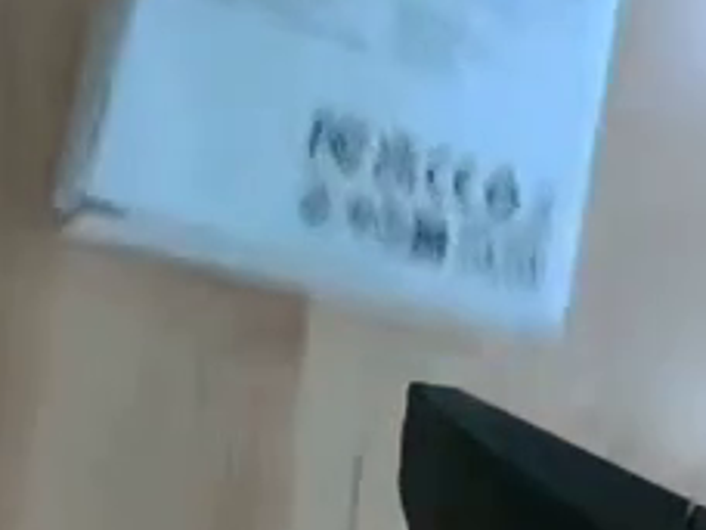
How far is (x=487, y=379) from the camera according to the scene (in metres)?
0.177

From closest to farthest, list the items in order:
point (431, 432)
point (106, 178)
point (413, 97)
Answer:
point (431, 432) → point (106, 178) → point (413, 97)

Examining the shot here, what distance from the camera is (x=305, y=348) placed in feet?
0.524

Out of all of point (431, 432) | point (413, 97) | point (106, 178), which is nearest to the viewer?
point (431, 432)

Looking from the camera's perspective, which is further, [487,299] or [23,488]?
[487,299]

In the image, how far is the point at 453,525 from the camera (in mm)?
99

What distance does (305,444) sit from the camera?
159 millimetres

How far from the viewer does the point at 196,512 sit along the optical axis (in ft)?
0.489

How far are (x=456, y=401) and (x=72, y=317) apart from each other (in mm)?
61

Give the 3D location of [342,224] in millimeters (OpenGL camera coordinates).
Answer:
(-2, 6, -146)

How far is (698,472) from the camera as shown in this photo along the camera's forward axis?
200 mm

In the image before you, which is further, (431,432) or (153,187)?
(153,187)

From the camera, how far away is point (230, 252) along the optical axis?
13.8 cm

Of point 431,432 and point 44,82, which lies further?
point 44,82

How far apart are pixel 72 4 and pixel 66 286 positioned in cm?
4.2

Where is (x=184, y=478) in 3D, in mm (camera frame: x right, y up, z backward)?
(-25, -32, -148)

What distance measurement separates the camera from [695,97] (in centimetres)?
20.4

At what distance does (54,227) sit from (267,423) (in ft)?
0.147

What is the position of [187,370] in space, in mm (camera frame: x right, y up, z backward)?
(-25, -16, -149)

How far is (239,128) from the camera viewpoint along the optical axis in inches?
5.41

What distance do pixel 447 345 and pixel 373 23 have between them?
2.16 inches

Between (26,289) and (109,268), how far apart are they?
0.043 ft

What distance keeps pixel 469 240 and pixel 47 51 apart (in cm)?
6.8
